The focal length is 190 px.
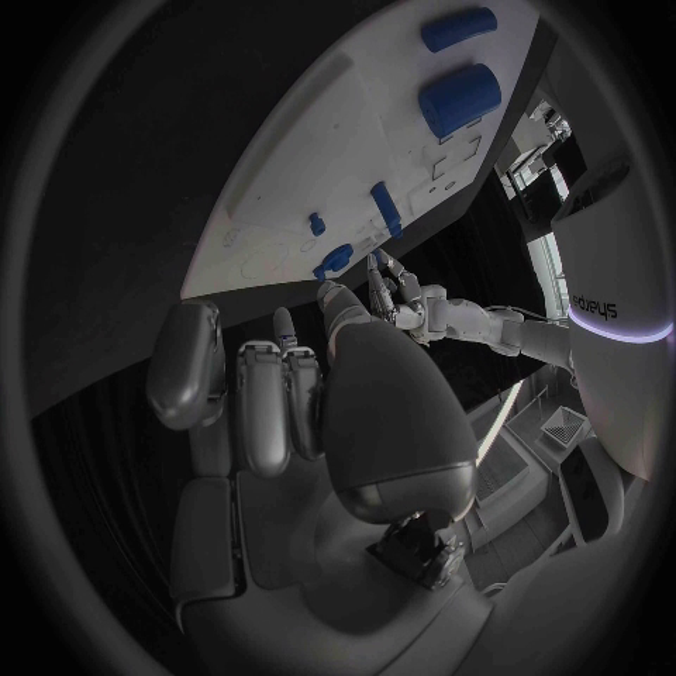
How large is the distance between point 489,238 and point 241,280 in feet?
5.258

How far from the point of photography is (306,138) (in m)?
0.082

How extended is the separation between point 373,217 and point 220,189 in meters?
0.219

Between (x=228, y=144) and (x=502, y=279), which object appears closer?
(x=228, y=144)

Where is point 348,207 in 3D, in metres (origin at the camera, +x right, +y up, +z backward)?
(0.015, 0.105, -0.176)

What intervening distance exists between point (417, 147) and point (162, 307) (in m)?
0.297

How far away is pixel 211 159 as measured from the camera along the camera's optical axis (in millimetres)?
77

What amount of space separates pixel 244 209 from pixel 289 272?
172mm

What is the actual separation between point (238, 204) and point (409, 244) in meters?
0.599

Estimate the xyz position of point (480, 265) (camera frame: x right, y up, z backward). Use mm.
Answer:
(1101, 429, -1127)

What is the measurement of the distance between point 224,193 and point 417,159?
0.651 feet

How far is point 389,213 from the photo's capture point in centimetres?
16.1

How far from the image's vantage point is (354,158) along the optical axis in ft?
0.374

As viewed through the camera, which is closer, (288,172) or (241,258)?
(288,172)

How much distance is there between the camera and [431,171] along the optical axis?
6.53 inches

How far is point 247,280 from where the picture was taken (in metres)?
0.217

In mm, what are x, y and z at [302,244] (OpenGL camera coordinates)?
(-38, 92, -221)

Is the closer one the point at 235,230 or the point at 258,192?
the point at 258,192

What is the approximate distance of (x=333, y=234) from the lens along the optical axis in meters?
0.245

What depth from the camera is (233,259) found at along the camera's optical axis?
0.540 feet

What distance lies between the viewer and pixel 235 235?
0.457 ft

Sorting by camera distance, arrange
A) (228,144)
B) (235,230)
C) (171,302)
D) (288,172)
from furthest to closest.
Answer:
(171,302) → (235,230) → (288,172) → (228,144)

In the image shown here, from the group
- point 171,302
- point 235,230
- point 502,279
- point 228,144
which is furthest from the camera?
point 502,279
